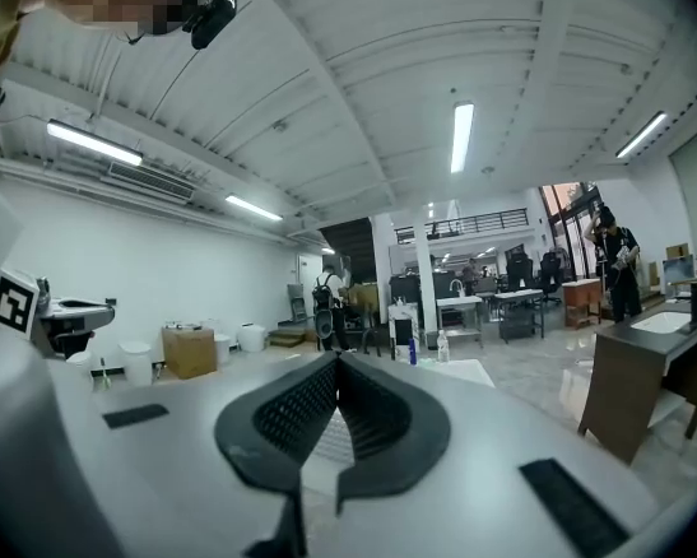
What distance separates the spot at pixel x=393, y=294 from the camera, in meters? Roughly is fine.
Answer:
Approximately 3.67 m.
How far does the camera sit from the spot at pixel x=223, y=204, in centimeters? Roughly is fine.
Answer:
Its depth is about 301 cm.
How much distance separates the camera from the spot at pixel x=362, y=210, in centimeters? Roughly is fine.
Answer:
It's roughly 376 cm from the lens.
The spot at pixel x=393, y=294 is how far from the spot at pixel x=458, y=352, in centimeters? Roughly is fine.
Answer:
Looks like 152 cm.
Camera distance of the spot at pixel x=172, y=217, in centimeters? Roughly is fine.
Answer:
The spot at pixel x=172, y=217 sits about 248 cm away.
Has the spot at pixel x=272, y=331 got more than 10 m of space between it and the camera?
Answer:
Nope.
